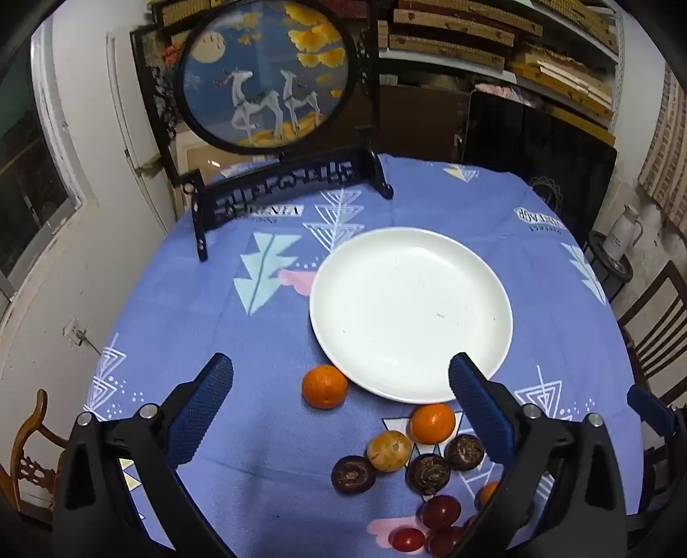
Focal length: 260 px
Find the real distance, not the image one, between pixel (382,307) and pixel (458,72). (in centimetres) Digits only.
123.2

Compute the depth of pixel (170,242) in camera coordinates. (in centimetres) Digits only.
44.6

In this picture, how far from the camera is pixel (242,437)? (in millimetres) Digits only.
232

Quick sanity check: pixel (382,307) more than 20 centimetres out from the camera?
yep

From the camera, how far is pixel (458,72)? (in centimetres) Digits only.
84.2

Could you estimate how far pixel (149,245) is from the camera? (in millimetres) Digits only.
1167

